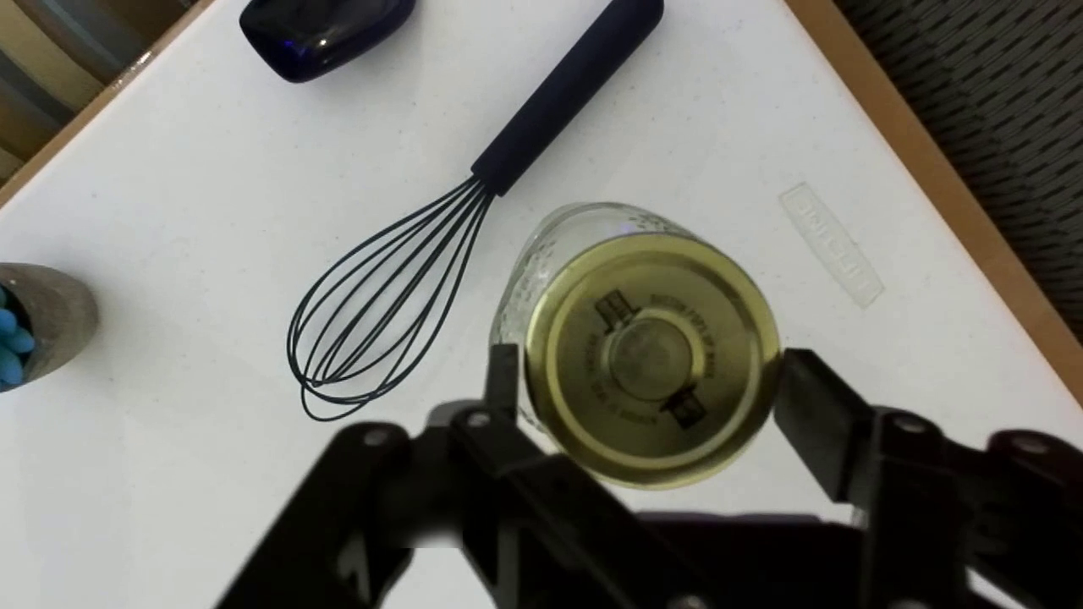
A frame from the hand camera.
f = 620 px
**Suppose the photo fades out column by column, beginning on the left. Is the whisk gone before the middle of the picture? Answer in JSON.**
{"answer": "yes"}

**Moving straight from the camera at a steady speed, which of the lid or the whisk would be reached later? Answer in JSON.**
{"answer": "the whisk"}

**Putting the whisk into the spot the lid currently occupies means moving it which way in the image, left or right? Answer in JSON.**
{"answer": "right"}

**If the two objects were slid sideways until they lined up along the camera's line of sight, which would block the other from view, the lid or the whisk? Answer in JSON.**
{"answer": "the lid"}

